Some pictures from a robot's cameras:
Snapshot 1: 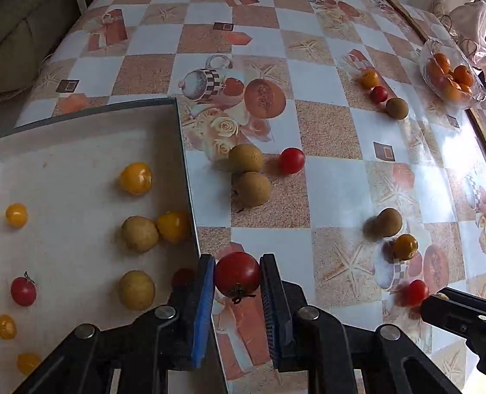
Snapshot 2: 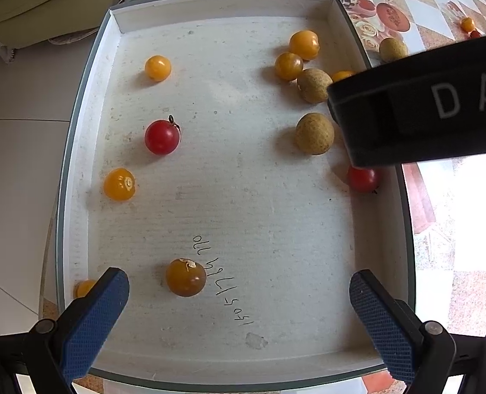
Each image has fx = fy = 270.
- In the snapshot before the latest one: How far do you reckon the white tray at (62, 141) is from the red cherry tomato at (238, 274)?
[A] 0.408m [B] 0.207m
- B
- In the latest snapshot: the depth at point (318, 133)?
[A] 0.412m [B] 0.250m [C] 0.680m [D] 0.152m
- D
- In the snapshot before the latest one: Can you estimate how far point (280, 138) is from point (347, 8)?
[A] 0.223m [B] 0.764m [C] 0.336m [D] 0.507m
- C
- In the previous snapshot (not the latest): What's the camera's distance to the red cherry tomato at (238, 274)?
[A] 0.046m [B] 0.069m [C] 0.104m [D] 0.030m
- C
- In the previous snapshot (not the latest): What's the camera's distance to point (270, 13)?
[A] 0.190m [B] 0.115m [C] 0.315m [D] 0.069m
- C
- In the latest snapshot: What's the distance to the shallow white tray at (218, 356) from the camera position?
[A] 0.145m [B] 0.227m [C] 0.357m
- A
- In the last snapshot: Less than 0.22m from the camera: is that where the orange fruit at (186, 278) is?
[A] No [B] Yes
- B
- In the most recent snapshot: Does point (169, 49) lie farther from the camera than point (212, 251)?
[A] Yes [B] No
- A
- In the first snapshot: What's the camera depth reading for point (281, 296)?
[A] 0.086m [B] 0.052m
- A
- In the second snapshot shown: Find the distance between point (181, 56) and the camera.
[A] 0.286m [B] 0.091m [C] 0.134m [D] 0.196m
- D
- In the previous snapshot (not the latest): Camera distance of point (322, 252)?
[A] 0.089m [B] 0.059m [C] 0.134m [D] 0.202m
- D
